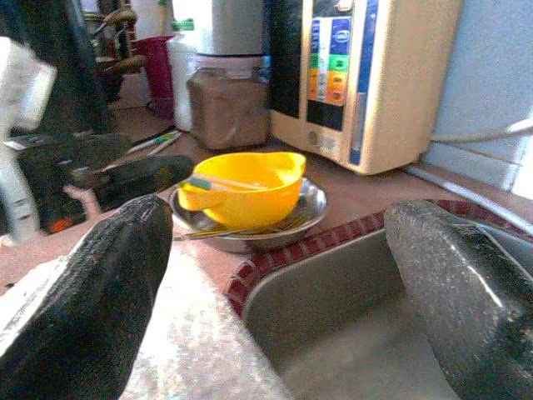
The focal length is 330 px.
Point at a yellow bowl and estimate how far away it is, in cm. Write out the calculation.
Position in the image: (239, 208)
Edges: (178, 192), (299, 189)
Span in pixels = √((299 - 178)² + (192 - 189)²) = 121 px
Real span ≈ 10.9 cm
Depth = focal length · real span / span in pixels = 330 · 10.9 / 121 = 29.7 cm
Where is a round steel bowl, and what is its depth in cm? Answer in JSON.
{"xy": [311, 206], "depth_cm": 33.5}
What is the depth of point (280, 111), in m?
0.52
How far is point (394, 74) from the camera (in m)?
0.37
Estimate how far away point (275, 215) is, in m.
0.31
